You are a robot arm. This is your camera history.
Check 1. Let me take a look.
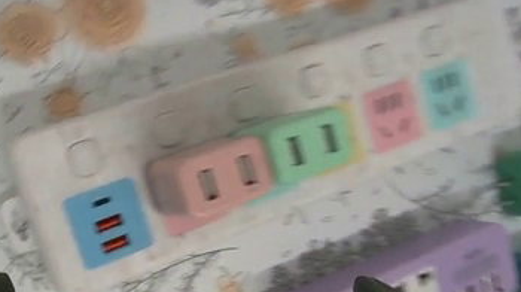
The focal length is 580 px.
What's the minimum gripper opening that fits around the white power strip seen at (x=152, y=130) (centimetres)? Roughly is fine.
7cm
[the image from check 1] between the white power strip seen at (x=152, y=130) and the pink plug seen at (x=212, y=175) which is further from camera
The white power strip
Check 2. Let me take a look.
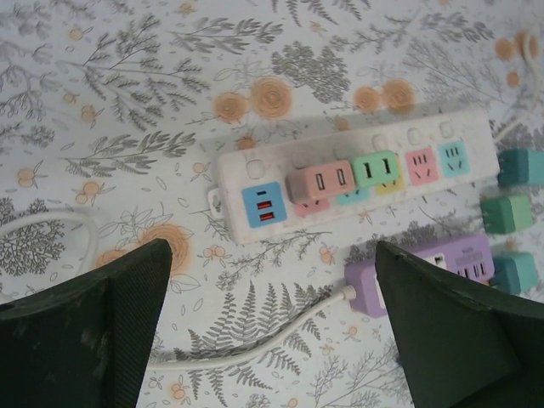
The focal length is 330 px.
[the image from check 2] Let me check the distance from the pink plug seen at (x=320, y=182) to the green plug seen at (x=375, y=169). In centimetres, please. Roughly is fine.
5cm
